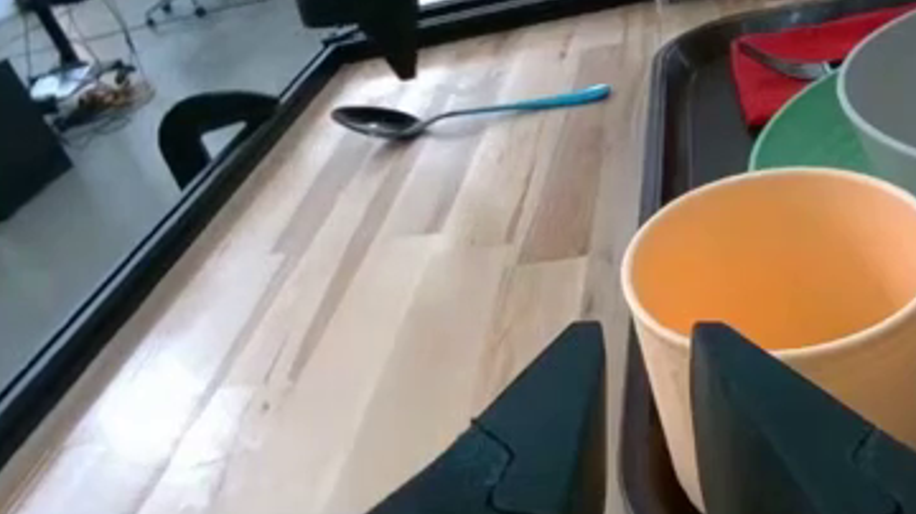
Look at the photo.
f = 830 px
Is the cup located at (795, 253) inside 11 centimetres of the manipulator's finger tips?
no
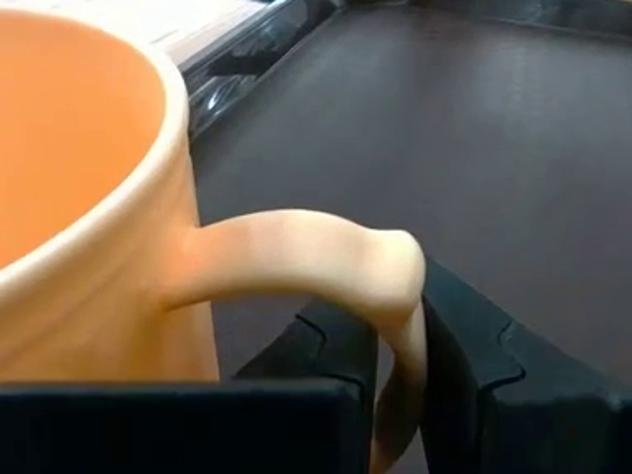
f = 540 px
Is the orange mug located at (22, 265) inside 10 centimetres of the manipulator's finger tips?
yes
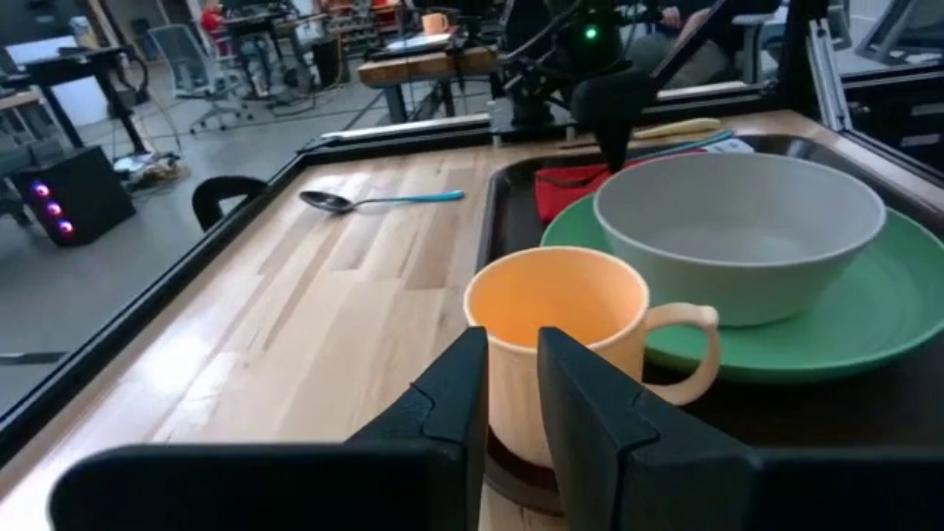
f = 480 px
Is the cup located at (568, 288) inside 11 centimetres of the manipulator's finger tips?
no
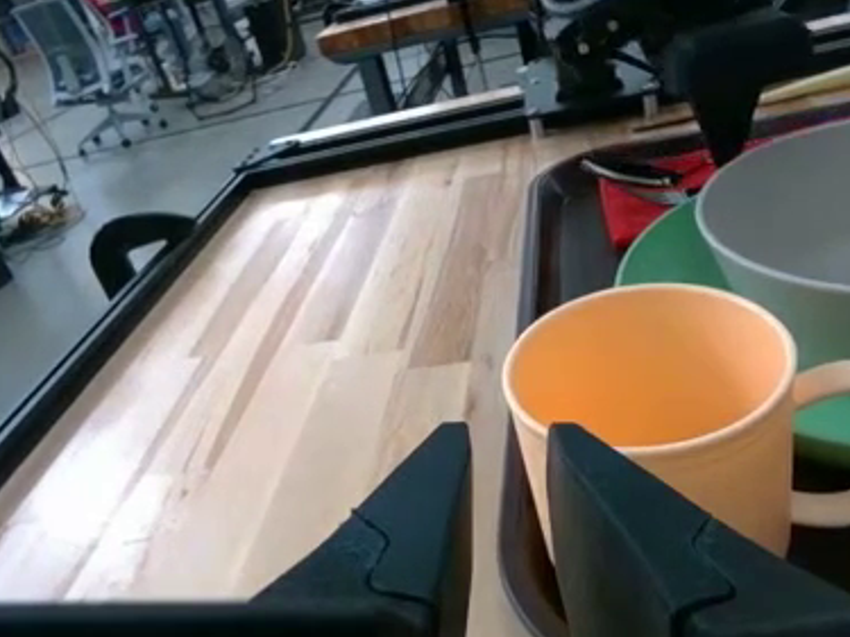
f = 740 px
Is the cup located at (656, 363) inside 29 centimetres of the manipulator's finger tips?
yes
